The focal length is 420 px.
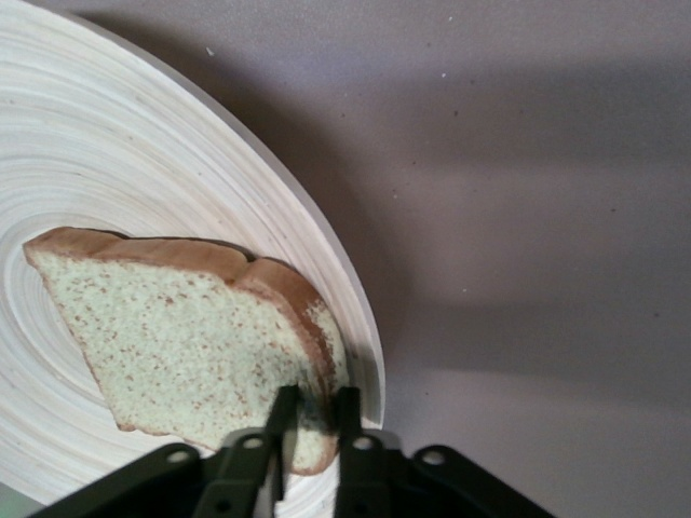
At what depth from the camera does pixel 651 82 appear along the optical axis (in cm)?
13.4

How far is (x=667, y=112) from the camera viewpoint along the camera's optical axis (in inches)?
5.40

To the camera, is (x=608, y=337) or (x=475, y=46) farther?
(x=608, y=337)

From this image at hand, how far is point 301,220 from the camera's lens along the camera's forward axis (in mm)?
132

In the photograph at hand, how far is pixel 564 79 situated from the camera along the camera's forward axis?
0.456 ft

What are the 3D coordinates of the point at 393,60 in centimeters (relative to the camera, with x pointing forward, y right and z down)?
(14.7, 1.6, -7.1)

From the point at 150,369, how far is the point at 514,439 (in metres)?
0.183

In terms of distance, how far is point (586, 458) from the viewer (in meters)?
0.213

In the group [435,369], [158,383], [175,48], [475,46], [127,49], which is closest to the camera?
[127,49]

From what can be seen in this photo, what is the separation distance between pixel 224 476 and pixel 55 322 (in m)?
0.180

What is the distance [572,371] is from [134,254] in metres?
0.195

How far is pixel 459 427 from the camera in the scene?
221 mm

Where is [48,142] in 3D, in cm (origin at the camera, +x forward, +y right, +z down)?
(16.0, -11.6, -4.6)

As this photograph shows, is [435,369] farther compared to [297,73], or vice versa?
[435,369]

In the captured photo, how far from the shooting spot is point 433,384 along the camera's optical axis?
21.1 centimetres

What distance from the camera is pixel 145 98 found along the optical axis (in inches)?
5.07

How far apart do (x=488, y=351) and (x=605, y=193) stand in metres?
0.085

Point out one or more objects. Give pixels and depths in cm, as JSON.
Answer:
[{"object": "plate", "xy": [130, 163], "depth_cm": 15.6}, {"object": "bread", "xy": [184, 345], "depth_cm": 16.8}]
